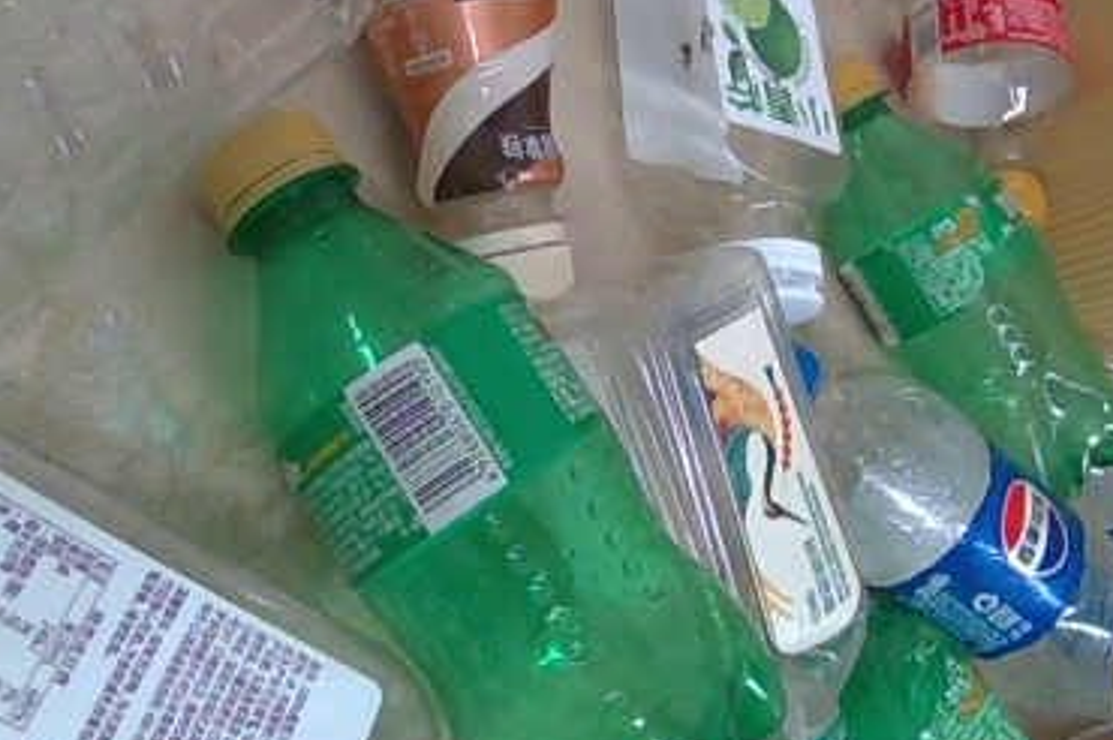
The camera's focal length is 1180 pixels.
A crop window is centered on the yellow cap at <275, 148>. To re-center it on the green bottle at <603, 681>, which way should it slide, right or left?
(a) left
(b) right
b
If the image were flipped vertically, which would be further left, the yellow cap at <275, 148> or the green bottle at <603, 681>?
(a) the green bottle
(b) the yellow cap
b
